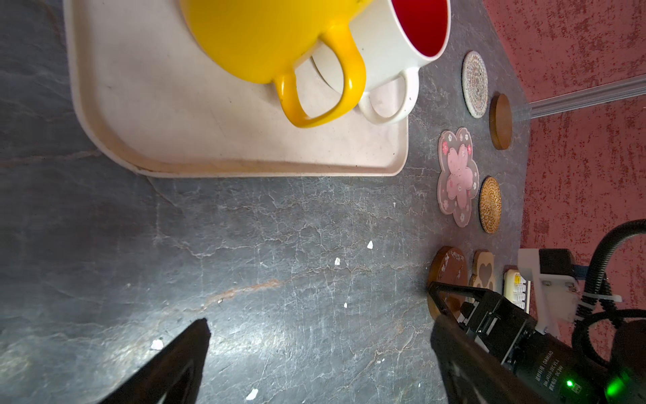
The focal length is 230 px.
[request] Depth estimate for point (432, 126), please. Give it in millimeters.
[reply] 327 mm
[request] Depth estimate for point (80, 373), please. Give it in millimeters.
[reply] 115 mm
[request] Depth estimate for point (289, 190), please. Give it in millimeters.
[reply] 188 mm
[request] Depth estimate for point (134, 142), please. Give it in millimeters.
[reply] 125 mm
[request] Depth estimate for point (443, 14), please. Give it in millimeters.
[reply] 176 mm
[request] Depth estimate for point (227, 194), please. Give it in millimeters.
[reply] 158 mm
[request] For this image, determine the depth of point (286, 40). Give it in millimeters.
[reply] 112 mm
